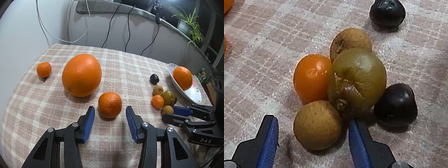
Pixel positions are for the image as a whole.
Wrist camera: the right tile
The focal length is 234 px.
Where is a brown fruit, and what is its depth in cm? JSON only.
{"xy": [318, 125], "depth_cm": 11.3}
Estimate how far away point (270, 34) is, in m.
0.19
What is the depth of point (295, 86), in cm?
13.8
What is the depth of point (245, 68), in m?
0.17
